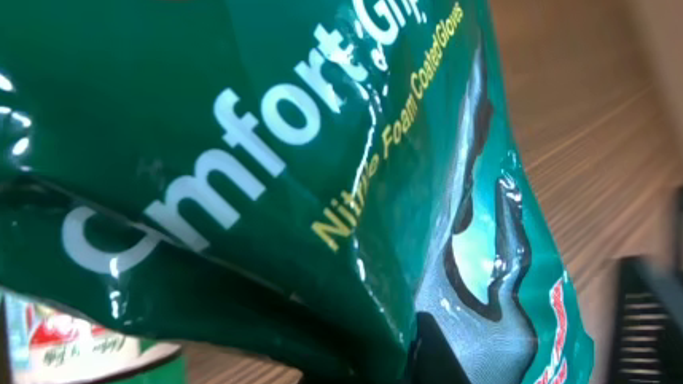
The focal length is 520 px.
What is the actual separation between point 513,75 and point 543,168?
4.13 inches

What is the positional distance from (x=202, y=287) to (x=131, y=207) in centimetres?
1.6

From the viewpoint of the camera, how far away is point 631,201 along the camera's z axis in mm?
630

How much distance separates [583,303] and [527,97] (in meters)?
0.227

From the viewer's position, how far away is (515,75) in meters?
0.540

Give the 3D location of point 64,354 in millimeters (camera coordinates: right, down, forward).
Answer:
(-111, 65, 222)

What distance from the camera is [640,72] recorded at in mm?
721

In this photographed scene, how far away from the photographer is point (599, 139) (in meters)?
0.615

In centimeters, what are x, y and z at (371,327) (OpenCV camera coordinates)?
(0.4, 1.9, 7.3)

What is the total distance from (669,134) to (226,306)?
83.9 cm

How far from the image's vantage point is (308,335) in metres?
0.075

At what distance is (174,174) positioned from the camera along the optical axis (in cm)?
6.4

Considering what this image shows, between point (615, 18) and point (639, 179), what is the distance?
0.243m

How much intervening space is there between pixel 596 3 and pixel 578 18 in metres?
0.065

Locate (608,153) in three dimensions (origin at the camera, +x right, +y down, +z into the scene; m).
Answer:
(0.337, -0.048, 0.622)

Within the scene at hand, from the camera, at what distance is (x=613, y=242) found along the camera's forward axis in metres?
0.590

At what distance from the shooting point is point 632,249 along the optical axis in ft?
2.007

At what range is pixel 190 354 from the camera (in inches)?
12.20
